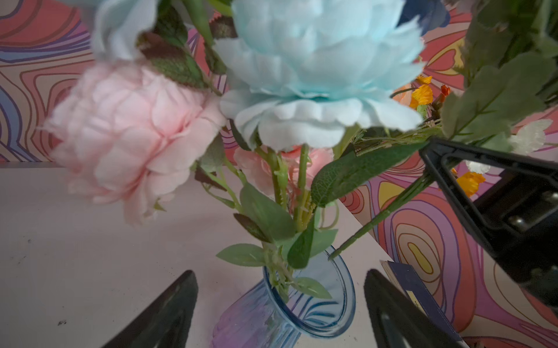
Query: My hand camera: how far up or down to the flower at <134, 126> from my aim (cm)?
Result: Up: 7.0 centimeters.
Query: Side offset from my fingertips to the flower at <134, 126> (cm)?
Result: Left: 5.1 centimeters.
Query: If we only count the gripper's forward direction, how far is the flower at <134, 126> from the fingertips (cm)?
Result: 0.8 centimeters.
